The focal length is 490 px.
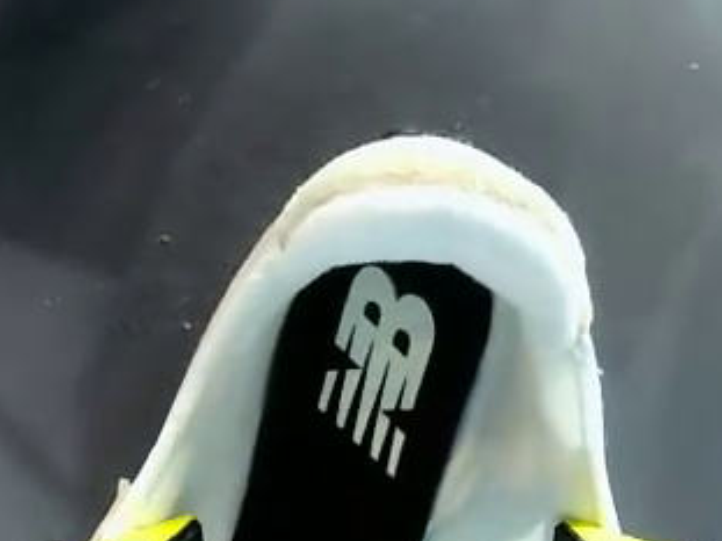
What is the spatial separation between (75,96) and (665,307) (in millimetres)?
278

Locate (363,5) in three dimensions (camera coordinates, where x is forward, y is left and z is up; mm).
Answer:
(194, 0, 118)

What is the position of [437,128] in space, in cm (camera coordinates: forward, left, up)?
(18.8, -3.0, 5.7)

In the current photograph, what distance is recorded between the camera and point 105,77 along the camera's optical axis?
0.614 feet

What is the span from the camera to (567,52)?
19.6 centimetres

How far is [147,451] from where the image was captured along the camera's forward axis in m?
0.169

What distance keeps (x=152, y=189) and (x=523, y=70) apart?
16.2 centimetres

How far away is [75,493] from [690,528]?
28.4cm

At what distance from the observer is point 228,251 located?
179mm

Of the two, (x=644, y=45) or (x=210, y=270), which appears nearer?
(x=210, y=270)

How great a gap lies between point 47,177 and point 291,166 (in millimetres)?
110

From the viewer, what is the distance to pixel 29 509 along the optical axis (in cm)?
16.3

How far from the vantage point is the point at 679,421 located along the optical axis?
17.8cm

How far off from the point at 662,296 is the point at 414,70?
142 millimetres

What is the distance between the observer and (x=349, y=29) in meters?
0.193

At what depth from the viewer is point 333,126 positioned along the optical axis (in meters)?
0.187

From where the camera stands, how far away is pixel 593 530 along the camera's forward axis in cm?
9.0

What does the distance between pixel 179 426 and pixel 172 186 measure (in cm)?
11.1

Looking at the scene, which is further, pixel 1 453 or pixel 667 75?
pixel 667 75

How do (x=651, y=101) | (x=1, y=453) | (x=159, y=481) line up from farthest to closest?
(x=651, y=101) → (x=1, y=453) → (x=159, y=481)

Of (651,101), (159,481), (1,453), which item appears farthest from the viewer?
(651,101)

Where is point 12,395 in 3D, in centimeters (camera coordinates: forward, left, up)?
(16.9, 15.3, -4.8)
